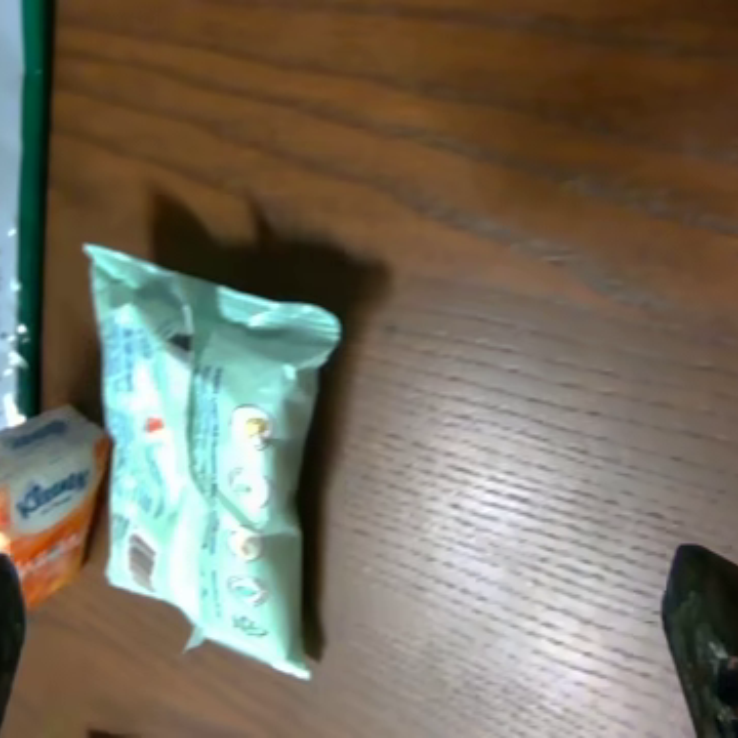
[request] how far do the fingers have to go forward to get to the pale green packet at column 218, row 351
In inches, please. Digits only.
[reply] 3.4
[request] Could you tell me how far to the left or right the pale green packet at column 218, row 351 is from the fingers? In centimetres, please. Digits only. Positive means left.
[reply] +3.0
